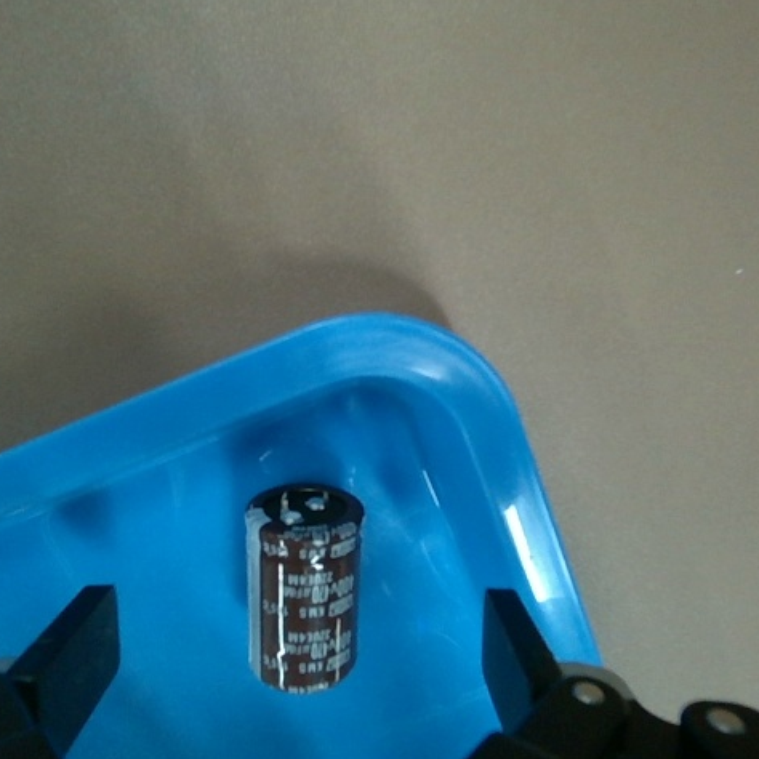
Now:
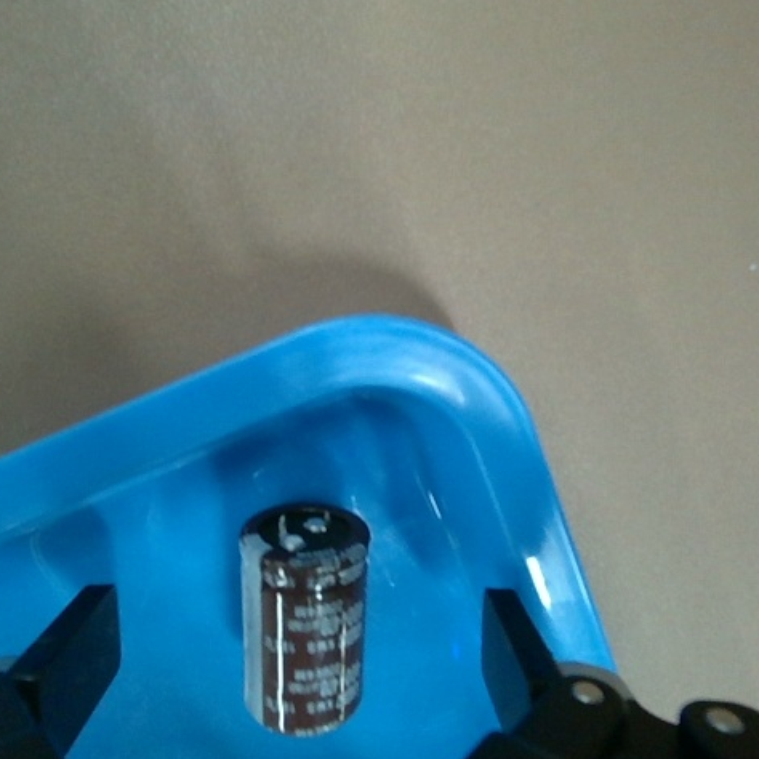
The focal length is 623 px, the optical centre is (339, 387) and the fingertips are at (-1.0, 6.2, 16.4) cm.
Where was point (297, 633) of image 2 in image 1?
[290, 599]
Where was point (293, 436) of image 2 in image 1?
[298, 421]
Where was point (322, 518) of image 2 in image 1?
[321, 497]
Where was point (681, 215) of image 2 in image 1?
[673, 221]
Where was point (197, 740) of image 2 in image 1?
[200, 697]
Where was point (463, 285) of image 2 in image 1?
[469, 285]
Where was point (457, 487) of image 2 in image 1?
[451, 471]
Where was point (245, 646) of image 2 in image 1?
[249, 608]
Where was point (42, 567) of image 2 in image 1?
[53, 548]
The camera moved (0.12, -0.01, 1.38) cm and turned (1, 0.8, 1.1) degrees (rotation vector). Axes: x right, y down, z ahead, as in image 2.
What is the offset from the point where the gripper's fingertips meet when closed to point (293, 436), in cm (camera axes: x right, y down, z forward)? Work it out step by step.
In image 1: (298, 421)
Lens distortion: small
Corrected for the turn = (298, 421) rotated by (-1, -0.8, -1.1) degrees = (290, 433)
Disparity in x = 290 - 293 = -3 px, too small to triangulate
Estimated depth ≈ 15.3 cm
Right of the camera = (x - centre x) × depth / focal length = (293 - 339) × 15.3 / 623 = -1.1 cm
Down from the camera = (y - centre y) × depth / focal length = (436 - 387) × 15.3 / 623 = 1.2 cm
Offset = (right, down, depth) - fingertips = (-1.1, 1.2, 15.3) - (-1.0, 6.2, 16.4) = (-0.1, -5.0, -1.1) cm
Between the fingers? no
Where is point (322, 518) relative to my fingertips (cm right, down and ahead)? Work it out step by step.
In image 1: (321, 497)
Lens distortion: small
Corrected for the turn = (321, 497) rotated by (-1, -0.8, -1.1) degrees = (314, 509)
Disparity in y = 509 - 518 = -9 px, too small to triangulate
Estimated depth ≈ 15.1 cm
Right of the camera = (x - centre x) × depth / focal length = (322 - 339) × 15.1 / 623 = -0.4 cm
Down from the camera = (y - centre y) × depth / focal length = (518 - 387) × 15.1 / 623 = 3.2 cm
Offset = (right, down, depth) - fingertips = (-0.4, 3.2, 15.1) - (-1.0, 6.2, 16.4) = (0.6, -3.0, -1.3) cm
Between the fingers? no
